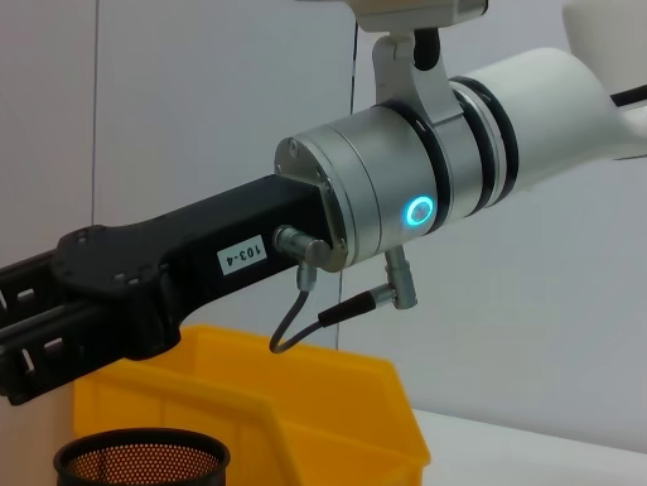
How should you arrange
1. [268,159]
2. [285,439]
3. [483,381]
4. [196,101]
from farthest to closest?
[483,381] > [268,159] > [196,101] > [285,439]

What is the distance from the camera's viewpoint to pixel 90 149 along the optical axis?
1.767 ft

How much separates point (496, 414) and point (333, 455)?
0.346m

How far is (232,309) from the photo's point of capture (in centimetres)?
71.1

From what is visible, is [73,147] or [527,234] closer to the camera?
[73,147]

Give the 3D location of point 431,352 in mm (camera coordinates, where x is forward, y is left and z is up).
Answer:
(873, -123, -125)

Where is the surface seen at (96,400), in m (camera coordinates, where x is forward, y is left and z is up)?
(0.510, 0.152, -0.106)

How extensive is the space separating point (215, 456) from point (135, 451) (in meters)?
0.046

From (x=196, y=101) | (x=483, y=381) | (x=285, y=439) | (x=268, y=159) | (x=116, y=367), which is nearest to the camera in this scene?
(x=285, y=439)

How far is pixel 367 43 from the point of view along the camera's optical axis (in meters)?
0.888

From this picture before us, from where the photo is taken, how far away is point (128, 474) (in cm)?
40.3

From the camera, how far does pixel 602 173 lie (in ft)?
2.594

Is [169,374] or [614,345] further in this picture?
[614,345]

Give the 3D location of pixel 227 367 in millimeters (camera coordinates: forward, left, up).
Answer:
(608, 76, -100)

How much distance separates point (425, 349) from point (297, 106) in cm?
31.0

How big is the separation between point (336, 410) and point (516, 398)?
348 mm

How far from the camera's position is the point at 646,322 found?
2.551 feet

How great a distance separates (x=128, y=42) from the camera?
1.851 feet

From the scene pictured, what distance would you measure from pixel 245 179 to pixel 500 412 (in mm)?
384

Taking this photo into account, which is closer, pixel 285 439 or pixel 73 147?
pixel 285 439

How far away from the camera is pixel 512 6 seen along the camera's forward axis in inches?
32.26

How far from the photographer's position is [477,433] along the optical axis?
2.628 ft

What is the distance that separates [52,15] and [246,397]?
0.277 metres
